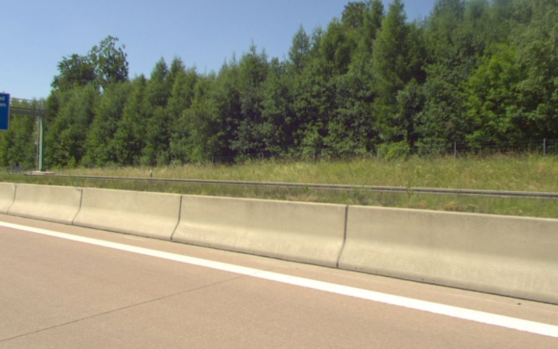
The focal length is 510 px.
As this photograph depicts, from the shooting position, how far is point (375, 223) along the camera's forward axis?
671 cm

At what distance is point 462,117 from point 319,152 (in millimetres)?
11167

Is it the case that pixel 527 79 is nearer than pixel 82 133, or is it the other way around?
pixel 527 79

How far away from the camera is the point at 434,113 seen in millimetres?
35727

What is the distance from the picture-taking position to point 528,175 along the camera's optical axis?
26.8 m

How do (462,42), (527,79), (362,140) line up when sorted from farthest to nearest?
(362,140) > (462,42) > (527,79)

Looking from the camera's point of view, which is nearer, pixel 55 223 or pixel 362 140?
pixel 55 223

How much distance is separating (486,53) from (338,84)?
11.8 metres

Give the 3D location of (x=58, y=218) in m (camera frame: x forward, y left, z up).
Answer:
(11.63, 5.12, -1.00)

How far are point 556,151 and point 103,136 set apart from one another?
51.9 m

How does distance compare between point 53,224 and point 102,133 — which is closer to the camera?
point 53,224

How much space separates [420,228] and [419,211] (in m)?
0.21

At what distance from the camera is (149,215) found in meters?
9.67

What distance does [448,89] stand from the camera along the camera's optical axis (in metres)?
35.6

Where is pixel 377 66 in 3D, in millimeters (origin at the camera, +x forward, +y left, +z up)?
(39266, -7599, 8103)

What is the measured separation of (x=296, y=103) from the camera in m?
43.2

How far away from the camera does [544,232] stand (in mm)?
5459

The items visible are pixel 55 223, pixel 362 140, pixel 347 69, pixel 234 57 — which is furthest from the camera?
pixel 234 57

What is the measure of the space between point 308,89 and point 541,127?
726 inches

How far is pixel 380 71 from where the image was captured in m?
39.1

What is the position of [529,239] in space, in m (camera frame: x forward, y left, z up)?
(5.54, -2.65, -0.67)

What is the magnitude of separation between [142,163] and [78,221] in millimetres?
48268

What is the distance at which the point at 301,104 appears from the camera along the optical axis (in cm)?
4199
